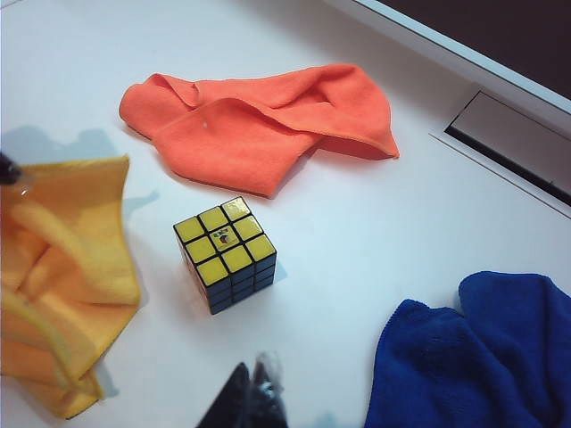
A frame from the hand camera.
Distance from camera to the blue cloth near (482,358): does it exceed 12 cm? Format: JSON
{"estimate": true}
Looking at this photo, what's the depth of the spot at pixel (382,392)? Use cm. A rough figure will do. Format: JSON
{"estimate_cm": 29}
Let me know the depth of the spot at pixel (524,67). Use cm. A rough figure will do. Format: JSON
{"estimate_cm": 48}
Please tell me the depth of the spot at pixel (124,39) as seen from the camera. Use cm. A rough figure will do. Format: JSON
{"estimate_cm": 49}
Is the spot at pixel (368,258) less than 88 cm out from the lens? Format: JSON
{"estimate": true}
